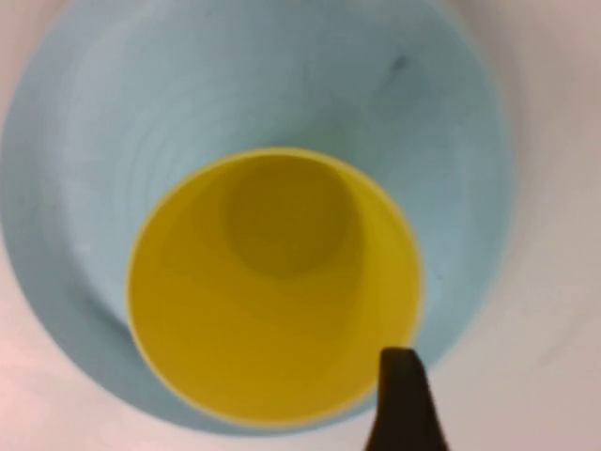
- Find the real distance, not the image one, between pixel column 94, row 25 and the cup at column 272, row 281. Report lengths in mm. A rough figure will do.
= 120
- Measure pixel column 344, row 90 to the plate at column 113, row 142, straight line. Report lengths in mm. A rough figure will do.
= 94
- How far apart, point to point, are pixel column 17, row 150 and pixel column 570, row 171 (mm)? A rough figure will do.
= 219
